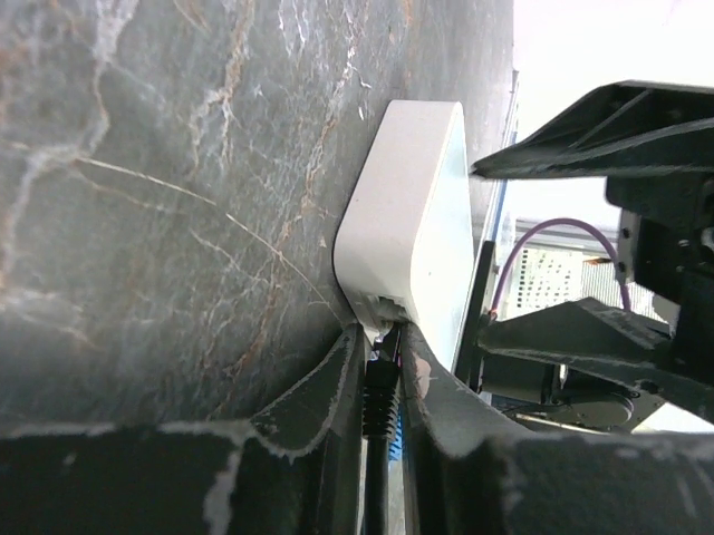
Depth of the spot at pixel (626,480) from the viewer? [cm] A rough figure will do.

Estimated at 3 centimetres.

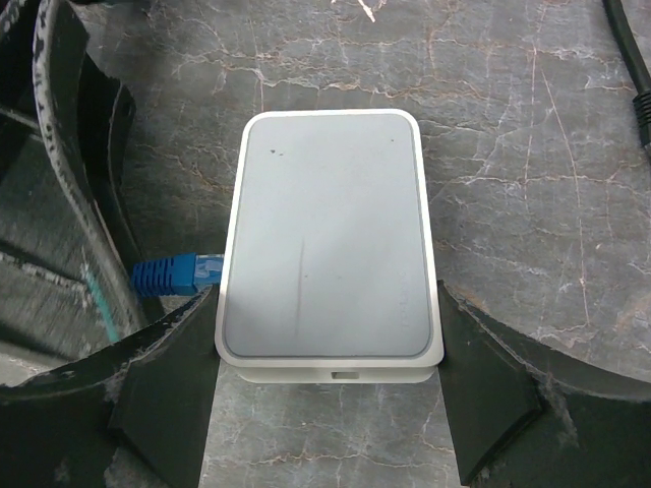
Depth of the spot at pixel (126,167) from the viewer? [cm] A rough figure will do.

Estimated at 20 centimetres.

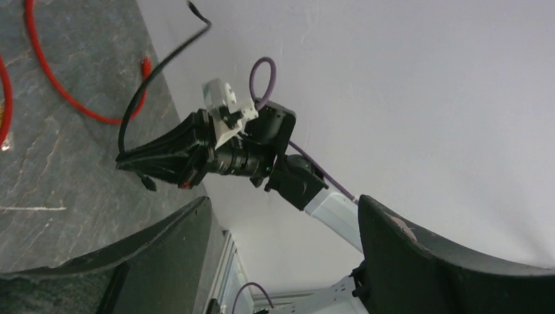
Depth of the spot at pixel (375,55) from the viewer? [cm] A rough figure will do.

Estimated at 60 centimetres.

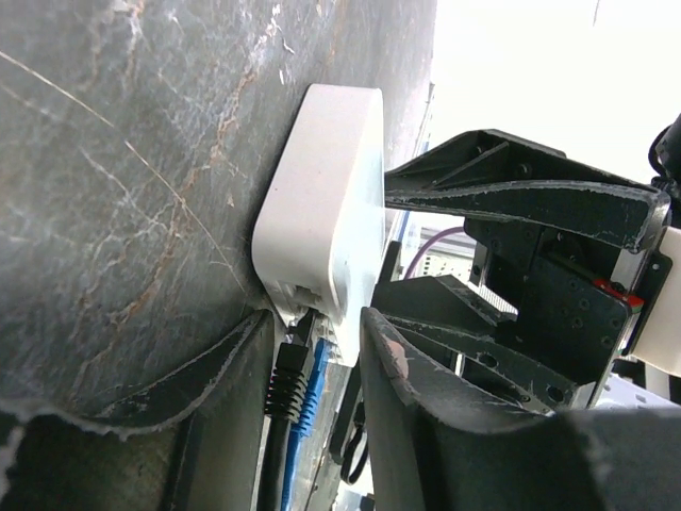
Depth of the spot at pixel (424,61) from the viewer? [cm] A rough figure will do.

Estimated at 40 centimetres.

